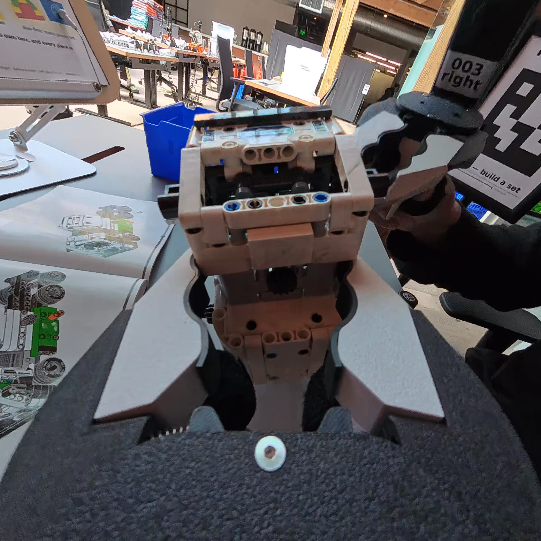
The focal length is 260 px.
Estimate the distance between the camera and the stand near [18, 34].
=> 309 millimeters
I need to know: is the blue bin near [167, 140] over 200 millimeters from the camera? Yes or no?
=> yes
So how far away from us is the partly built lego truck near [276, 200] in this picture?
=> 98 millimeters
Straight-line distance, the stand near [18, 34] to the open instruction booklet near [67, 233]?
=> 240 millimeters
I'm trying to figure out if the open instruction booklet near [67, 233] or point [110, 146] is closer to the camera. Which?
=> the open instruction booklet near [67, 233]
